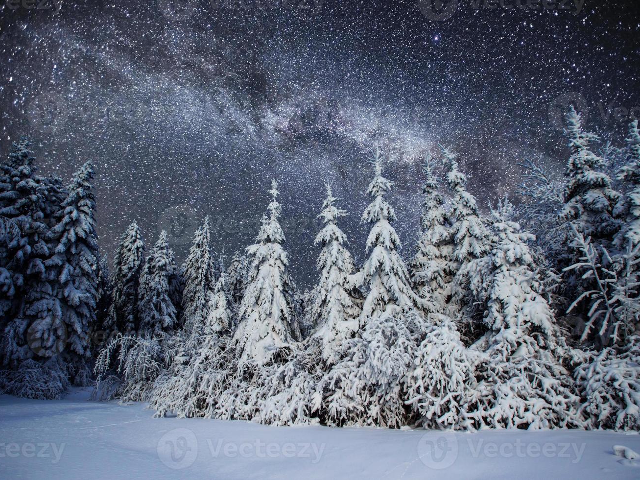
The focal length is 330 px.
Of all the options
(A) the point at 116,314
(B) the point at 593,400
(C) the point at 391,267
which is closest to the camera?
(B) the point at 593,400

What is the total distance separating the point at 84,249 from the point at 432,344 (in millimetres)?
25206

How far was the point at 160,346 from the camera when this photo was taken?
23.3 m

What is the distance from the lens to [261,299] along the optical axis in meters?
16.4

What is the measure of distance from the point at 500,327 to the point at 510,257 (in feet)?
8.19

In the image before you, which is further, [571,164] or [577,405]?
[571,164]

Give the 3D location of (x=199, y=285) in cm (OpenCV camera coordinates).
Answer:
(-1263, 475, 3434)

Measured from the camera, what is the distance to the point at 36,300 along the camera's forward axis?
21.3 m

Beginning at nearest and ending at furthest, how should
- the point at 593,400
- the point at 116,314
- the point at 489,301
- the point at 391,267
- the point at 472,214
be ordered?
the point at 593,400
the point at 489,301
the point at 391,267
the point at 472,214
the point at 116,314

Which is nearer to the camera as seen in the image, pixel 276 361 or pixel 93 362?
pixel 276 361

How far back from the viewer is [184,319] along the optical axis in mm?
34162

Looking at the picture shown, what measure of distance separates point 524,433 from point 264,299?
11.5 meters

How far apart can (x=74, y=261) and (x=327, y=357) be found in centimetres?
2093

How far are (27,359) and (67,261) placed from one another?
660cm

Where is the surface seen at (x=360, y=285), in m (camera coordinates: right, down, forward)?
(1.90, 2.17, 15.44)

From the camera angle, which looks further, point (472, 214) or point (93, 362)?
point (93, 362)

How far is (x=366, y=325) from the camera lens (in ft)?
44.8

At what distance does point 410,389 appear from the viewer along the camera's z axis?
9.89m

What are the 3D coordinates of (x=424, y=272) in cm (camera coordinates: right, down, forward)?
(585, 180, 1829)

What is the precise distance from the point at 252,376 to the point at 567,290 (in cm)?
1438

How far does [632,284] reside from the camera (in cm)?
1012

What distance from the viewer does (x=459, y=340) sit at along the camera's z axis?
10091mm

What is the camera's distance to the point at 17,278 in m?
20.3
